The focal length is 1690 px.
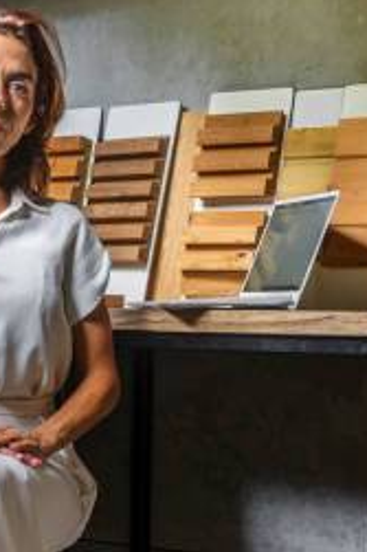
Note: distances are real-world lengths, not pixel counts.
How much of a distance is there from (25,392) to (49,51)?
2.11 ft

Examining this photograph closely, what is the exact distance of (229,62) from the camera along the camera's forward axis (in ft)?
11.9

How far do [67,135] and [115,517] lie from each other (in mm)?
866

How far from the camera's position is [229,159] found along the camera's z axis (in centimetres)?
347

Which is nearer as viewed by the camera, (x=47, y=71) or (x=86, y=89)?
(x=47, y=71)

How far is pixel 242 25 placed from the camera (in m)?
3.60

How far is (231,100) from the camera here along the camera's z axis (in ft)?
11.7

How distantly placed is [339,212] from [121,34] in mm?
820

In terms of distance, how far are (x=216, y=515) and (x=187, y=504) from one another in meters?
0.08

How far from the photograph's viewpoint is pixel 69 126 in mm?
3847

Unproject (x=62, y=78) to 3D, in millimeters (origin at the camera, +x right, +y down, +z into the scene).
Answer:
(-228, -372, 3236)

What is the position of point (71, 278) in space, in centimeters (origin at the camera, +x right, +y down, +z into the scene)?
(-21, 0, 315)

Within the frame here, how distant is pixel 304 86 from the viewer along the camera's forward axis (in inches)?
137

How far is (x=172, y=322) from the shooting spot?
10.4ft

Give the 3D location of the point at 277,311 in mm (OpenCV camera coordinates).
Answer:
(169, 63, 3025)

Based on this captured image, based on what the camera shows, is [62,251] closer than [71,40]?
Yes

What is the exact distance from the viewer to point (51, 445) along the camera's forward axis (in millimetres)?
2993

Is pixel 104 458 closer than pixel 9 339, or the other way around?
pixel 9 339

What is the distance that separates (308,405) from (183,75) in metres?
0.78

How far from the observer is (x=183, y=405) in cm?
366

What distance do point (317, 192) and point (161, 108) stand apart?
0.50 m
